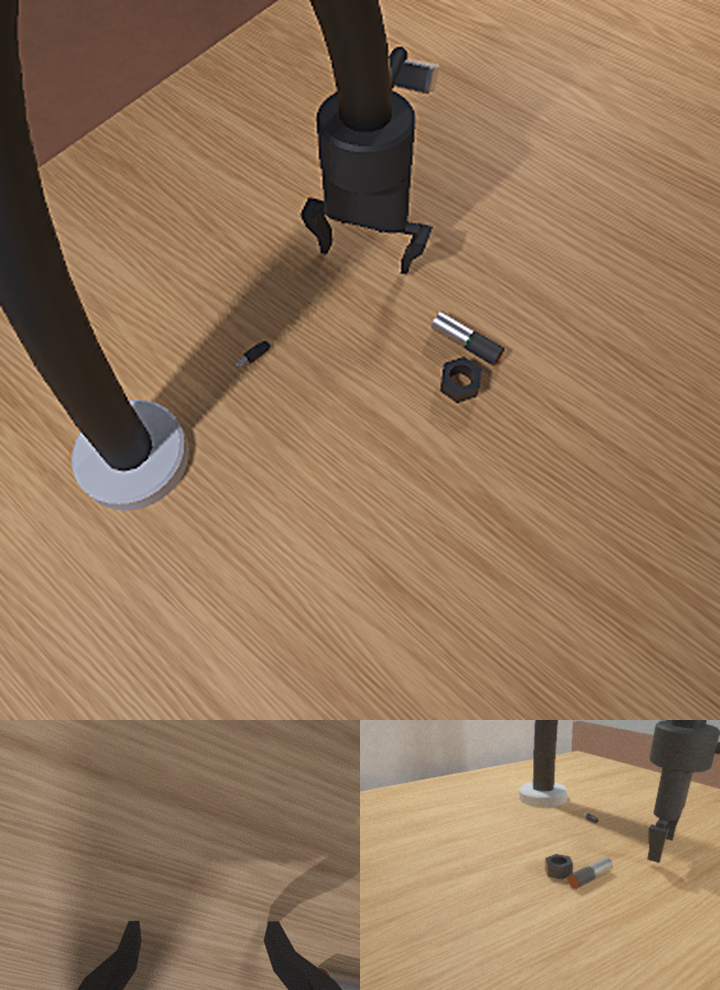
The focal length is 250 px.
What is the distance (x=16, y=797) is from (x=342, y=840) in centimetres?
15.1

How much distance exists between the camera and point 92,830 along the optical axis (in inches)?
4.71

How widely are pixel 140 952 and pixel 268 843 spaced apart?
0.11 metres

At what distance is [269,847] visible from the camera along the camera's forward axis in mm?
123

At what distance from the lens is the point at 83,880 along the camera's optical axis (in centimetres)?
13.7

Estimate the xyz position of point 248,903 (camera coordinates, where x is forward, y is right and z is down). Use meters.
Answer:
(0.144, 0.039, 0.027)

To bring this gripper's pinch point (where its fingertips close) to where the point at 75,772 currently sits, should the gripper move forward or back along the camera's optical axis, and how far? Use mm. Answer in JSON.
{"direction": "back", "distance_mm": 43}

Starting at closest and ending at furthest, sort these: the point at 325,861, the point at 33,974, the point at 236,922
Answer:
1. the point at 325,861
2. the point at 236,922
3. the point at 33,974

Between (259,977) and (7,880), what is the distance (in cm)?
17.7

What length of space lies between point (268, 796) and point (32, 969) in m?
0.20

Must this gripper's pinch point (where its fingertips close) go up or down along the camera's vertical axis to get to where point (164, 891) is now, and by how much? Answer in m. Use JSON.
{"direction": "up", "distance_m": 0.024}

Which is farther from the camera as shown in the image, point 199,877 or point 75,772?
point 199,877

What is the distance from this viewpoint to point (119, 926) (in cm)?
15.7

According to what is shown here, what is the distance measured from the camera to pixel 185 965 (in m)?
0.18

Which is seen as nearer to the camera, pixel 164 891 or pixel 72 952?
pixel 164 891

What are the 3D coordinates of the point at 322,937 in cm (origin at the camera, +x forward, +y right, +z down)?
(16.0, 9.0, 5.3)

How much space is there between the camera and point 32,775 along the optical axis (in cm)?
10.5

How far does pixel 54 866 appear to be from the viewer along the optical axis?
131 mm

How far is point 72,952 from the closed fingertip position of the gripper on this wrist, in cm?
9.3

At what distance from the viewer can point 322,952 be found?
168mm

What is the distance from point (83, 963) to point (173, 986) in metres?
0.07

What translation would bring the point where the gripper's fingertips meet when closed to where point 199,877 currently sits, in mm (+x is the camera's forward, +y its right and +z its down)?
(-13, -3, -32)

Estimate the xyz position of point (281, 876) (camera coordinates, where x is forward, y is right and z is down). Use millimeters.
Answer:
(133, 53, 11)

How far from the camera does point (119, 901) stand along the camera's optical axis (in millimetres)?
145

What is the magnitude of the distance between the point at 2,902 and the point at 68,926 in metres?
0.04

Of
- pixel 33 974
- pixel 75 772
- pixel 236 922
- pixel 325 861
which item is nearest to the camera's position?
pixel 75 772

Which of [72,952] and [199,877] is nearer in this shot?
[199,877]
